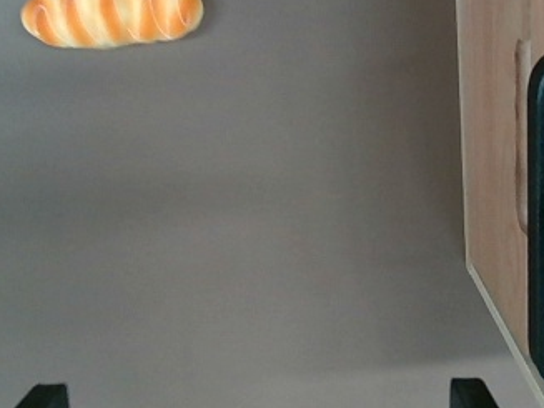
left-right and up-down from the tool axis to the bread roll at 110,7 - left 13.0 centimetres, up 10.7 centimetres
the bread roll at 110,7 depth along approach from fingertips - 33.9 centimetres
